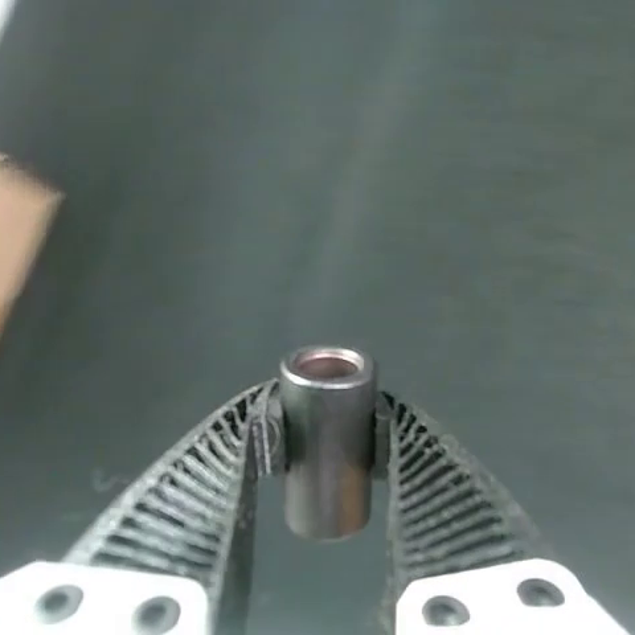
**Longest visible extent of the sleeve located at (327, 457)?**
40 mm

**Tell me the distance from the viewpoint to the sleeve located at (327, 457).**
121 mm

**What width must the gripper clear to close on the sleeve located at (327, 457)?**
18 mm

